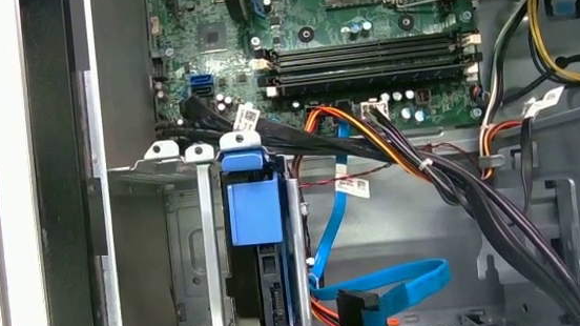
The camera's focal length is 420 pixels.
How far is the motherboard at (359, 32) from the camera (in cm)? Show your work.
Real size ≈ 24.1 cm
Edge pixels: (150, 32), (476, 32)
Apparent size = 476 - 150 = 326 px
Distance = focal length · real size / apparent size = 420 · 24.1 / 326 = 31.0 cm
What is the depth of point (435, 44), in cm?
30.2
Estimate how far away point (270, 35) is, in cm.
31.8
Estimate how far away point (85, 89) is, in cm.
17.1
